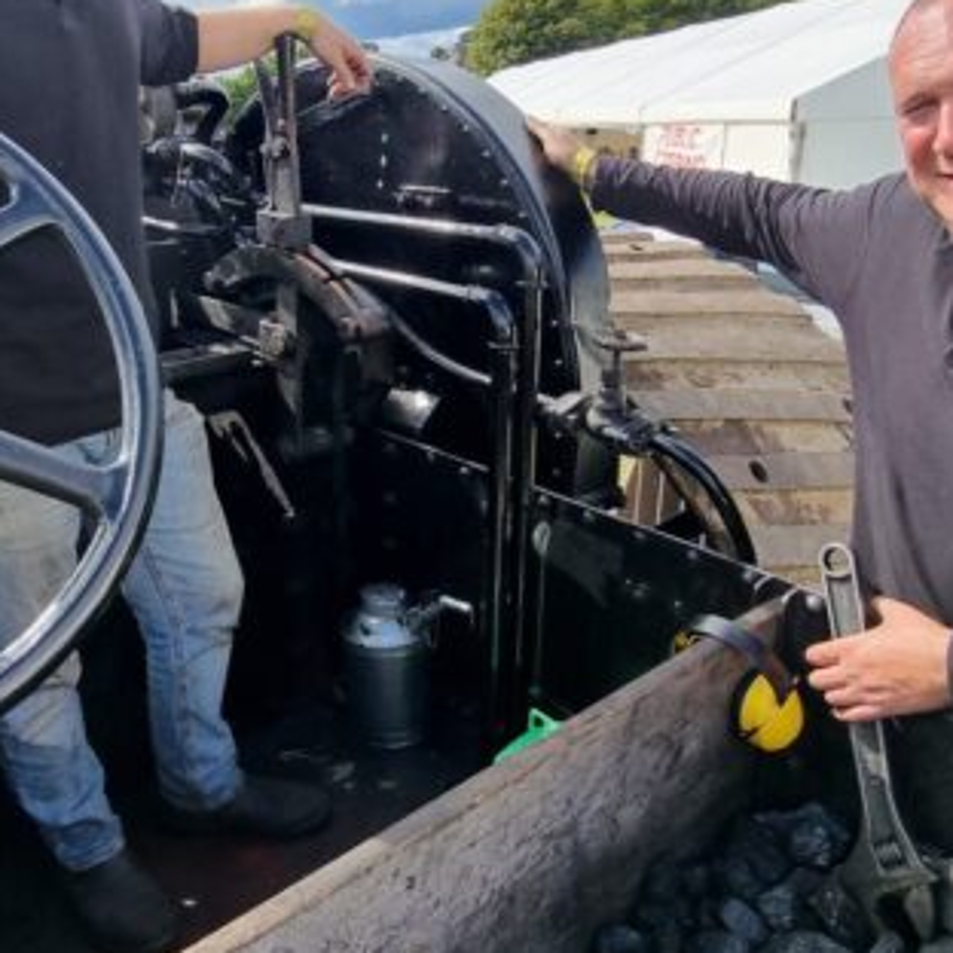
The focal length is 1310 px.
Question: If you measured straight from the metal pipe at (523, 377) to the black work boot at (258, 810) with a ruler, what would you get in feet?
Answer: 2.1 ft.

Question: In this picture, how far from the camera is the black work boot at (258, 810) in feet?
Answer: 5.5 ft.

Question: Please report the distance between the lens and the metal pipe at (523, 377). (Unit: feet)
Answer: 5.4 ft.

